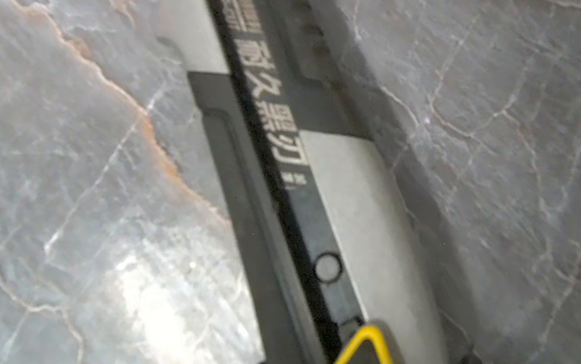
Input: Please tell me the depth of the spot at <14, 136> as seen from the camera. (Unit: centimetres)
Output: about 12 centimetres
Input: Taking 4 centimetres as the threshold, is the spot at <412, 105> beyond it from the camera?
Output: yes
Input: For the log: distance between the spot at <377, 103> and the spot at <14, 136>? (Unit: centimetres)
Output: about 8 centimetres
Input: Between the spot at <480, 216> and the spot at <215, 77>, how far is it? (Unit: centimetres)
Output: about 6 centimetres
